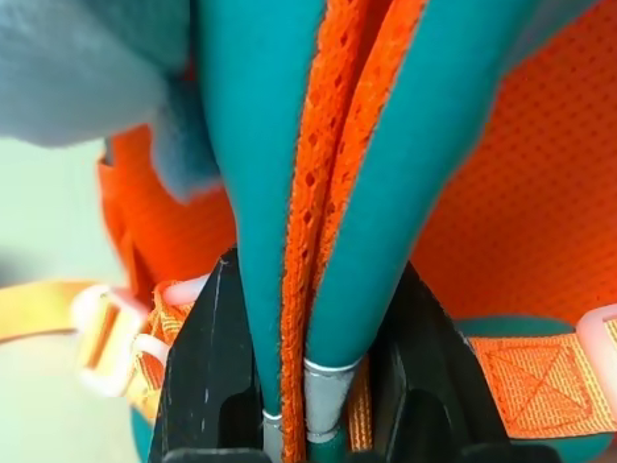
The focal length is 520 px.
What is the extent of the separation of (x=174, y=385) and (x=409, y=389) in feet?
0.12

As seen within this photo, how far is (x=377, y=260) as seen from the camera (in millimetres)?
71

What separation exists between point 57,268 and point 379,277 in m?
0.29

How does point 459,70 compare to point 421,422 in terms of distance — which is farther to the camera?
point 421,422

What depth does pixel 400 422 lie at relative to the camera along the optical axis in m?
0.08

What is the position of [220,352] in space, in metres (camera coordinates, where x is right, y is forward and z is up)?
(-0.014, 0.082, -0.019)

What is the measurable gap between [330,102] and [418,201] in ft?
0.06

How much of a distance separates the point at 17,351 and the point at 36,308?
3.0 cm

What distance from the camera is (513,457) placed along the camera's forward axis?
67mm

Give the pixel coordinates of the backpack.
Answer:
(248,70)

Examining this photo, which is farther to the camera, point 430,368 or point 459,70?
point 430,368

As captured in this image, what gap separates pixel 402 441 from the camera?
0.08 m

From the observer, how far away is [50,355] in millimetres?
279

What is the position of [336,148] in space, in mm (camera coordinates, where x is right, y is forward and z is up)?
(3, 66, 10)

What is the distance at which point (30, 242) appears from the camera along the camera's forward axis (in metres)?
0.33

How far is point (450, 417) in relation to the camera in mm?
75

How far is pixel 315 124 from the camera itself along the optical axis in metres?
0.06
